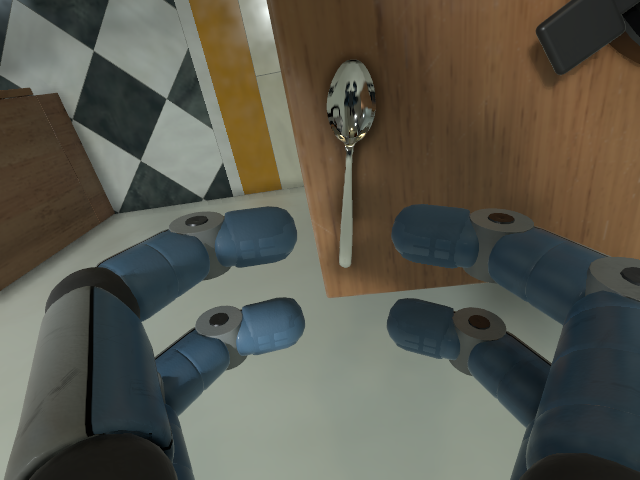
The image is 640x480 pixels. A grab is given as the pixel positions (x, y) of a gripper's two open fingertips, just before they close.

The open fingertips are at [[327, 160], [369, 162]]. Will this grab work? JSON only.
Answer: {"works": true}

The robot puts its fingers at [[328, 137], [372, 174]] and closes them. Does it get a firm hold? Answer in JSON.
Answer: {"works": false, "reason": "slips"}

